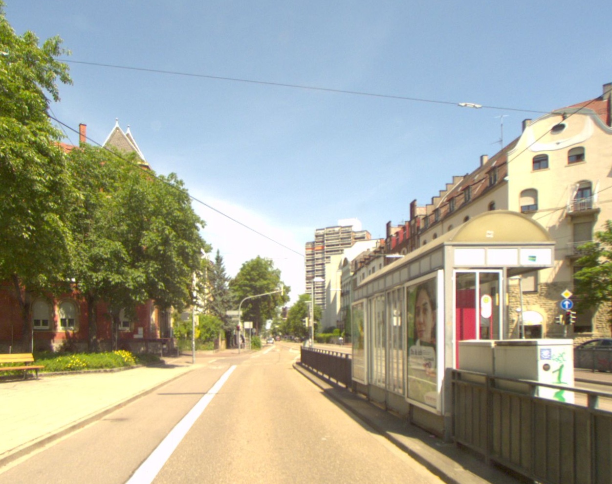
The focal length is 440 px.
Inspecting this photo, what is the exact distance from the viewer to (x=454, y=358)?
5710 millimetres

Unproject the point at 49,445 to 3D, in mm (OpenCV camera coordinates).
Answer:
(-3903, 3015, 5852)

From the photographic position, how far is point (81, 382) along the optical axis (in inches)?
528

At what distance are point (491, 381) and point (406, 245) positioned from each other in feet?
218

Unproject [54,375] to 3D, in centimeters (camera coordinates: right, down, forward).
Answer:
(-894, 459, 1422)

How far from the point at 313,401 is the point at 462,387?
6.33 m

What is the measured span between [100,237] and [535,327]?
41519mm

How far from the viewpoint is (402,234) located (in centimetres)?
7364

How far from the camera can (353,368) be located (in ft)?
34.6

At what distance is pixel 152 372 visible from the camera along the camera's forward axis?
18.8 meters

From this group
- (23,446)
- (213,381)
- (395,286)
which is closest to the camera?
(23,446)

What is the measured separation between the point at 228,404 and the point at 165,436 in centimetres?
355

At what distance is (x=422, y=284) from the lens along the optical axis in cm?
663

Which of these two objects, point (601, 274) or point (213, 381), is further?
point (601, 274)

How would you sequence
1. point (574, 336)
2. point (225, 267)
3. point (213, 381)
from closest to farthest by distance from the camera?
point (213, 381)
point (574, 336)
point (225, 267)

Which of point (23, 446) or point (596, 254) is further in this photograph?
point (596, 254)

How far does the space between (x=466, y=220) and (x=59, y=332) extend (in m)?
41.9

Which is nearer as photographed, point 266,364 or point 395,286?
point 395,286

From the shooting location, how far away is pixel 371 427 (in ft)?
24.0

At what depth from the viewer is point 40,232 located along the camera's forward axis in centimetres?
1456

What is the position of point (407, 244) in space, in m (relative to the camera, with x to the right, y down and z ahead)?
(14.40, 0.87, 69.31)

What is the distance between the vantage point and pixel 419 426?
6.44 m

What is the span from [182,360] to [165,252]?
1238cm
